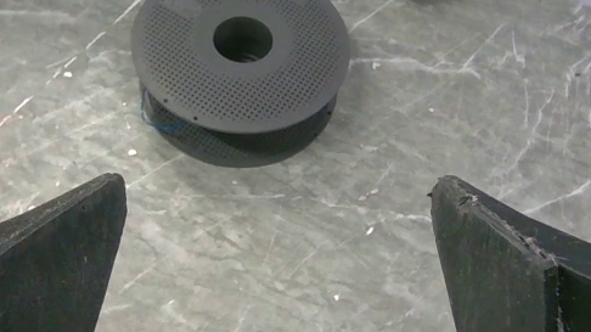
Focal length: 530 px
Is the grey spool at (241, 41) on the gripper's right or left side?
Left
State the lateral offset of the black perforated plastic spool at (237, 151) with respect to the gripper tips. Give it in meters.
Left: 0.051 m
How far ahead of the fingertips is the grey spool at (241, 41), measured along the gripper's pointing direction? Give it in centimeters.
30.7 cm
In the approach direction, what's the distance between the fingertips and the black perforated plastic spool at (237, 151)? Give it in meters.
0.209 m
